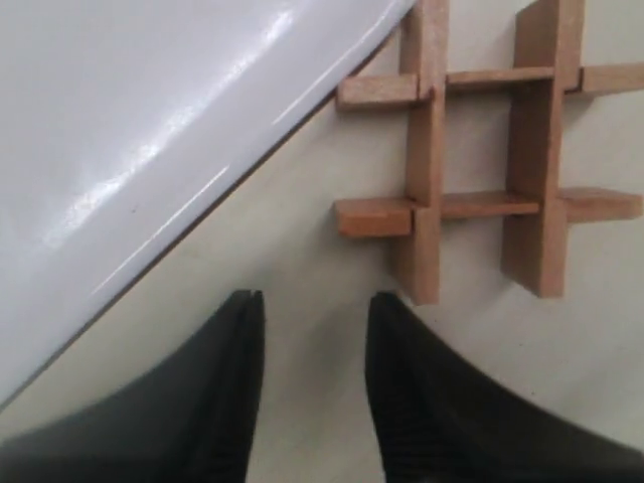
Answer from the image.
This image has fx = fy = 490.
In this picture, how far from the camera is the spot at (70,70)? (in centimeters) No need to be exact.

14 cm or so.

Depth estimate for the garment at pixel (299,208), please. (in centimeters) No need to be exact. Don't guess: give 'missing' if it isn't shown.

missing

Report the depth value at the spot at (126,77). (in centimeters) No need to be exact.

Maybe 14 cm.

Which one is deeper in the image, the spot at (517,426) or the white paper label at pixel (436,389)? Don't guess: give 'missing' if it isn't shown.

missing

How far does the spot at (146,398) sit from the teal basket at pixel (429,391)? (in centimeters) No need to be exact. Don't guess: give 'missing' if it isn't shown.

missing

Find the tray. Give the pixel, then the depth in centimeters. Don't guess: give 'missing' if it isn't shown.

(152,132), 14 cm

